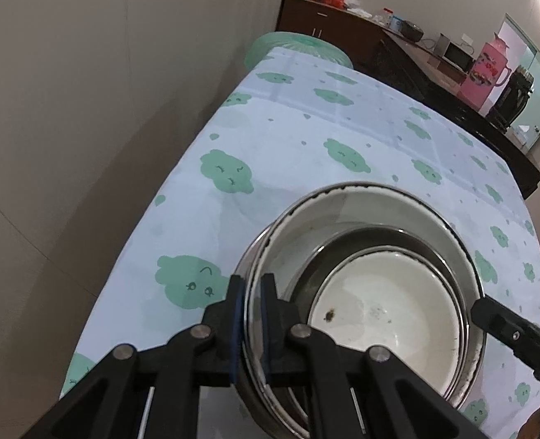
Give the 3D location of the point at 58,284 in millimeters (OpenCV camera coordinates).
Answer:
(-425, 134, 365)

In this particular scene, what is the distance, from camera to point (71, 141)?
324 millimetres

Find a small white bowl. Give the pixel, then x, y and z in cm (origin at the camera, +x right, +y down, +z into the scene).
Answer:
[386,316], at (7.4, 6.0, 13.8)

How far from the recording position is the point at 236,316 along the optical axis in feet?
0.291

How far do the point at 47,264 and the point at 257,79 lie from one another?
51.1cm

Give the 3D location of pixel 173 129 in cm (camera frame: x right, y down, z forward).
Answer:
(-31.2, -29.6, 74.2)

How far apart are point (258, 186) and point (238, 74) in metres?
1.331

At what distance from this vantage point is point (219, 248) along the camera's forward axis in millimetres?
211

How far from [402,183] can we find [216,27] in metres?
0.883

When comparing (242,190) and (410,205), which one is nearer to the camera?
(410,205)

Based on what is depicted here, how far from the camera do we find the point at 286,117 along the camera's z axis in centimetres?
33.5

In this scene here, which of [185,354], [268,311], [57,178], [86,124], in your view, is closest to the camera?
[185,354]

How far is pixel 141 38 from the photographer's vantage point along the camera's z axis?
388 millimetres

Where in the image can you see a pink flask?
(487, 72)

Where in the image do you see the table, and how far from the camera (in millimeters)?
(303, 134), 319 millimeters

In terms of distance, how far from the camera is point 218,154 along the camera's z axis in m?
0.268

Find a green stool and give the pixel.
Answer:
[295, 46]

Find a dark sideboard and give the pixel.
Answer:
(406, 43)

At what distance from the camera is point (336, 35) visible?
1.962m

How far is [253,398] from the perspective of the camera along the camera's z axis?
0.083 m

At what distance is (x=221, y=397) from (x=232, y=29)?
1.256 metres

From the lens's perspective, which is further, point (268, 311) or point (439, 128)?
point (439, 128)
